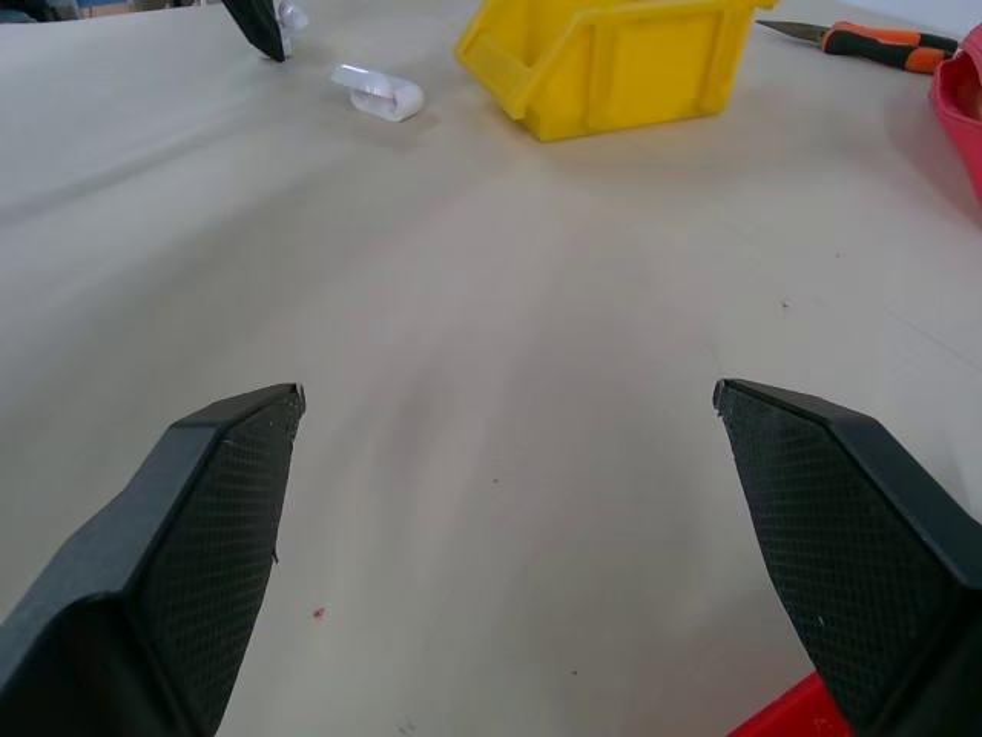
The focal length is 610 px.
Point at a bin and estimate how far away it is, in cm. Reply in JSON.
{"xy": [574, 68], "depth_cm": 36.4}
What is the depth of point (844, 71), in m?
0.496
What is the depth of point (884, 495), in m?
0.064
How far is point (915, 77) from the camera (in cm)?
48.7
